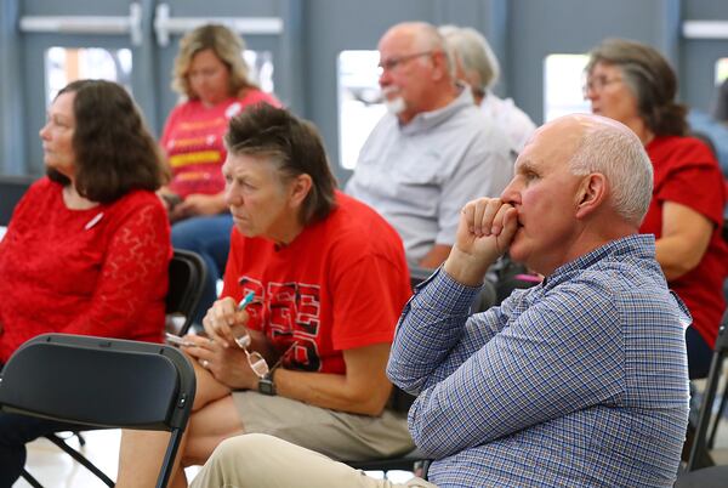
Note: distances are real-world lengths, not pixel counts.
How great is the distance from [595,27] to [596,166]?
7835 millimetres

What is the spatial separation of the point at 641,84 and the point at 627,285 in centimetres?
307

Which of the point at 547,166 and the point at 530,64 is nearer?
the point at 547,166

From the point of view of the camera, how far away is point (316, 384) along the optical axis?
4.96 meters

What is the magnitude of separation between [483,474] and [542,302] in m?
0.30

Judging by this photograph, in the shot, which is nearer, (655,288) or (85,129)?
(655,288)

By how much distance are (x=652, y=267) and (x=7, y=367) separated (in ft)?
5.74

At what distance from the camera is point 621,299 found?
3330mm

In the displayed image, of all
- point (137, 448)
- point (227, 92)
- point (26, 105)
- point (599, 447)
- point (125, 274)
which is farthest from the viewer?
point (26, 105)

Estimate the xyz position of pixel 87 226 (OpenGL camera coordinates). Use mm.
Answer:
(-762, 49, -5756)

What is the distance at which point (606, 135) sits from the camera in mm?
3508

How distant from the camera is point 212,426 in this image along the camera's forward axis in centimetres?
492

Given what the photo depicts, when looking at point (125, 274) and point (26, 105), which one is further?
point (26, 105)

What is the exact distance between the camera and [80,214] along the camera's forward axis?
5.83m

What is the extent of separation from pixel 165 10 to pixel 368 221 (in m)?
9.13

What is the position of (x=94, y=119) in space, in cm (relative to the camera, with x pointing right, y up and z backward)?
(-76, 35, -585)

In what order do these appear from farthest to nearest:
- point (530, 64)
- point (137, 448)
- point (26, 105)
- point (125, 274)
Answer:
point (26, 105)
point (530, 64)
point (125, 274)
point (137, 448)

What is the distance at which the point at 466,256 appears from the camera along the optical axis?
3.73 meters

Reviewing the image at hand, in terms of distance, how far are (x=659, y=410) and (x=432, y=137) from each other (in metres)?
4.06

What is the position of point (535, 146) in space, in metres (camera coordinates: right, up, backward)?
(0.30, 0.17, -3.59)

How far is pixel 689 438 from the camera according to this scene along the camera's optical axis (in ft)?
20.4

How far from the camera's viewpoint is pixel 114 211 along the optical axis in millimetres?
5726

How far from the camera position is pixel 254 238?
5.37 meters
